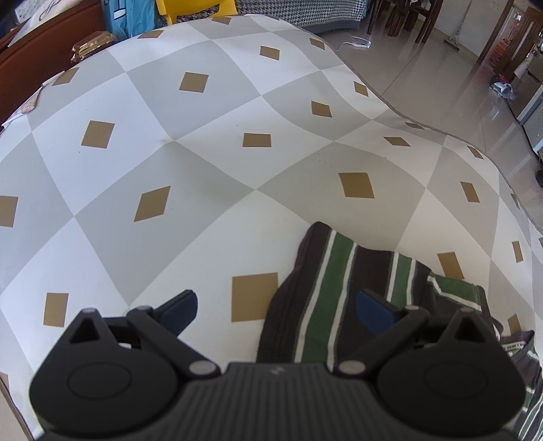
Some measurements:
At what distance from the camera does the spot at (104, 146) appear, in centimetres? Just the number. 29.4
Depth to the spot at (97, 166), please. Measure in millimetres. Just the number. 286
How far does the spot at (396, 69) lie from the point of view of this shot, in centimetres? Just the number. 117.1
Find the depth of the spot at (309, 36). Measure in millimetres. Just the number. 528
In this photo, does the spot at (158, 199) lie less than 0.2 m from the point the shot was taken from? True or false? False
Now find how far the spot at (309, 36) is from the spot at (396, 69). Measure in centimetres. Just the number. 102.2
